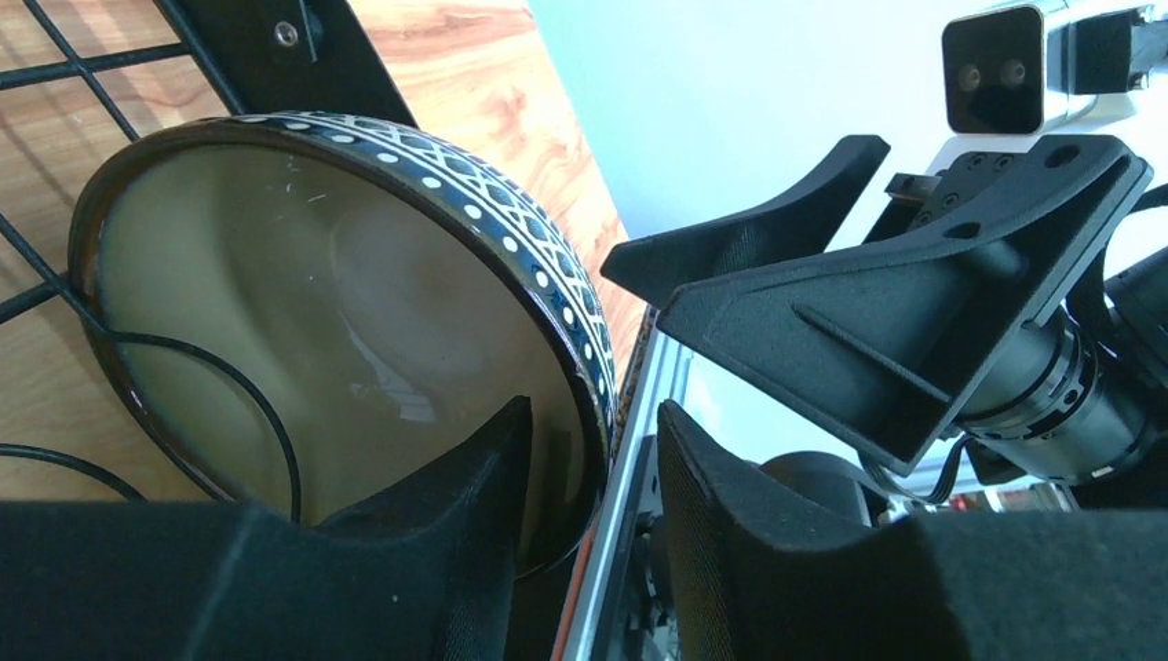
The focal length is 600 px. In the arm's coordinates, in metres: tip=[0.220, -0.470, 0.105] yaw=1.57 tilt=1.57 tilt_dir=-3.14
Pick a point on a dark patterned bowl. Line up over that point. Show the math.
Dark patterned bowl: pixel (306, 241)
Going straight down, the gripper lands at: (322, 485)
Gap right in the picture ≈ -0.066 m
Gap up in the picture ≈ 0.015 m
Picture right, in the arm's axes = (cos(yaw), sin(yaw)) = (cos(1.57), sin(1.57)) = (0.001, 1.000)
Picture up, in the arm's axes = (-sin(yaw), cos(yaw)) = (-1.000, 0.001)
Move = gap right × picture right + gap up × picture up = -0.066 × (0.001, 1.000) + 0.015 × (-1.000, 0.001) = (-0.015, -0.066) m
Goal = tip + move = (0.220, -0.470) + (-0.015, -0.066) = (0.205, -0.536) m
Distance to move = √((-0.015)² + (-0.066)²) = 0.068 m
Already lined up (within 0.02 m)? 0.068 ≥ 0.02, so no
